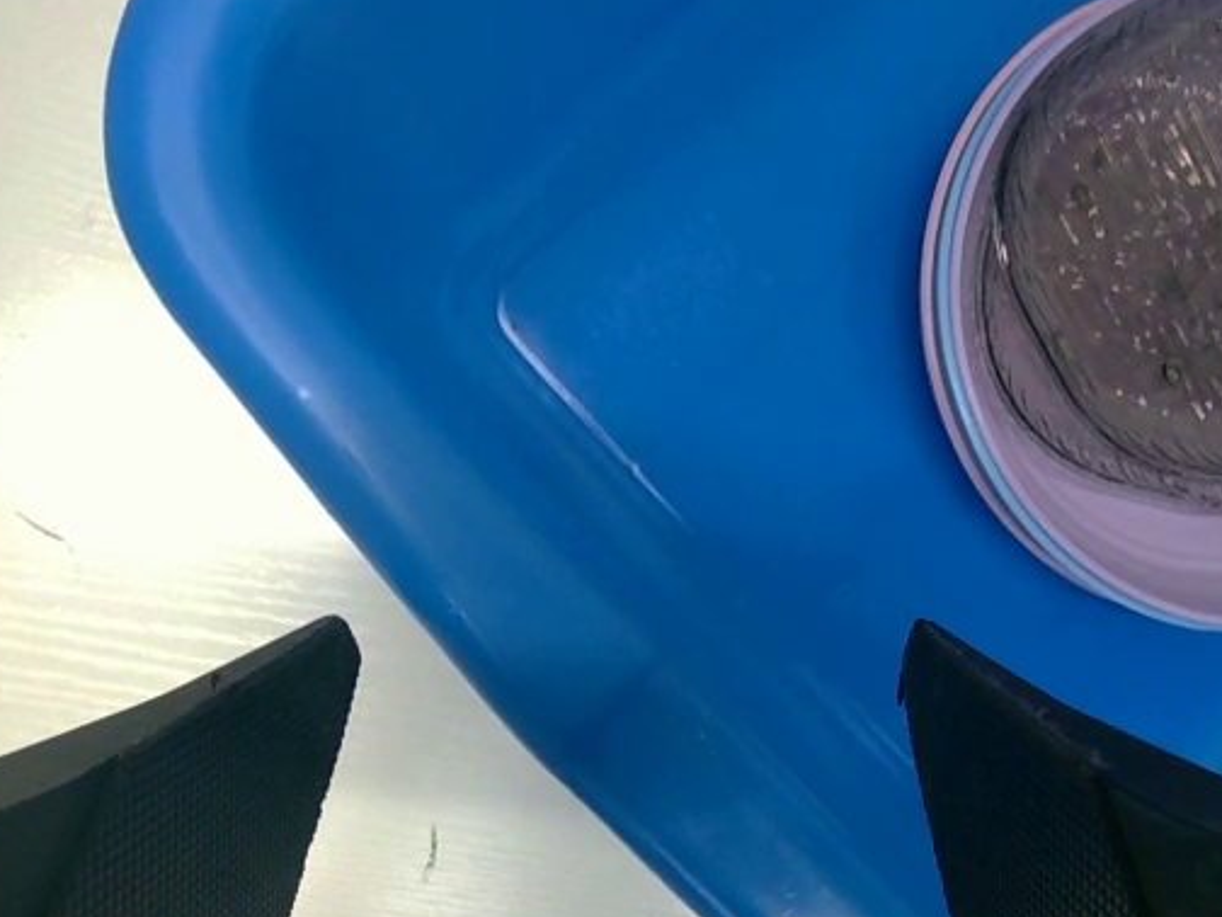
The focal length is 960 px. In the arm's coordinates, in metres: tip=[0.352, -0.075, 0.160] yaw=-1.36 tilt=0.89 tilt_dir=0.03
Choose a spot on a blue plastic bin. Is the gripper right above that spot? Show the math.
Blue plastic bin: pixel (534, 229)
Going straight down, the gripper lands at: (617, 632)
Error right in the picture ~ -0.004 m
Error up in the picture ~ 0.104 m
Picture right, in the arm's axes = (cos(yaw), sin(yaw)) = (cos(-1.36), sin(-1.36)) = (0.209, -0.978)
Picture up, in the arm's axes = (-sin(yaw), cos(yaw)) = (0.978, 0.209)
Move = error right * picture right + error up * picture up = -0.004 * (0.209, -0.978) + 0.104 * (0.978, 0.209) = (0.101, 0.026) m
Goal = tip + move = (0.352, -0.075) + (0.101, 0.026) = (0.453, -0.049) m
Length of the move = sqrt(0.101**2 + 0.026**2) = 0.104 m
Lined up (within 0.02 m)? 0.104 >= 0.02, so no
